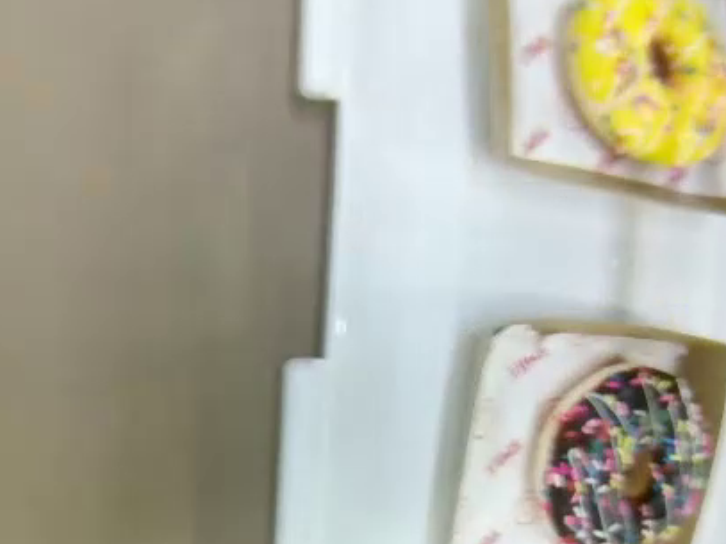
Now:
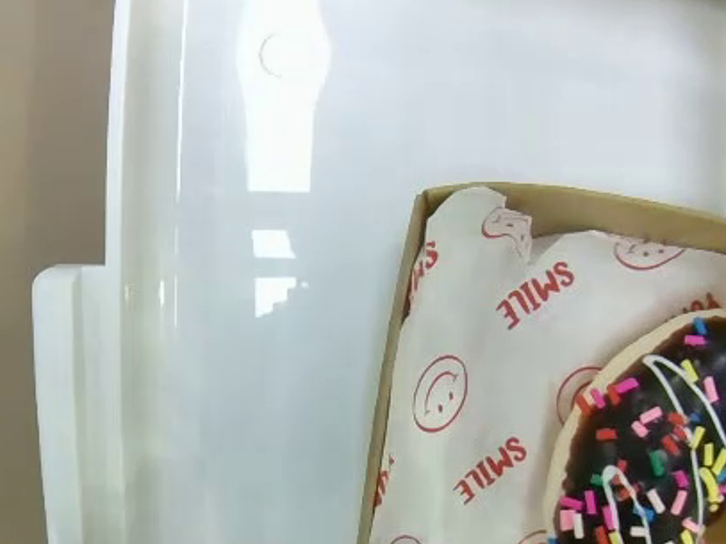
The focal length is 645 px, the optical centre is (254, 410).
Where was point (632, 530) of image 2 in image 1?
[585, 480]
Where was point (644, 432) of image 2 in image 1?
[587, 431]
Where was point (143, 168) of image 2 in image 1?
[339, 301]
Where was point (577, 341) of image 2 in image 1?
[547, 385]
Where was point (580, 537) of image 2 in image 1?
[559, 486]
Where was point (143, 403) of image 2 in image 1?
[336, 433]
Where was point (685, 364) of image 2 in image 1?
[606, 395]
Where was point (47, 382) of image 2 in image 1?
[295, 424]
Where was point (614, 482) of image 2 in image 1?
[574, 457]
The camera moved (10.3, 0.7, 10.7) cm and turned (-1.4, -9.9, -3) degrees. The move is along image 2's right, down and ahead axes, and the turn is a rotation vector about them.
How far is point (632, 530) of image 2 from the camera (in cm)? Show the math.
Same point in image 1: (585, 480)
Lens distortion: too large to triangulate
Depth by eye ≈ 12.0 cm
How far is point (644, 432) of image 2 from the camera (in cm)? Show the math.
Same point in image 1: (587, 431)
Lens distortion: too large to triangulate
Depth by eye ≈ 11.8 cm
